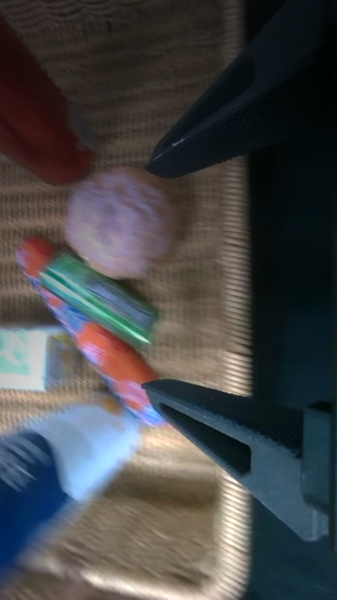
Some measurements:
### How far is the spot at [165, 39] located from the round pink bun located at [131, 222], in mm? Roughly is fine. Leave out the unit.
169

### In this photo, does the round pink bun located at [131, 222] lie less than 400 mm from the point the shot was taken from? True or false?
true

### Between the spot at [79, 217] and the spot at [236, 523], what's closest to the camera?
spot at [236, 523]

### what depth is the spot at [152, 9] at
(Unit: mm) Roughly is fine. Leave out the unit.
238

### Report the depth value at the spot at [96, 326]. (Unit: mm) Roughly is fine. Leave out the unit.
215

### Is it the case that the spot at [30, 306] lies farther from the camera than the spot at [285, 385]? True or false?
true

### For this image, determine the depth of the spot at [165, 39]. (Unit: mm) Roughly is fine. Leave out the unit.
236

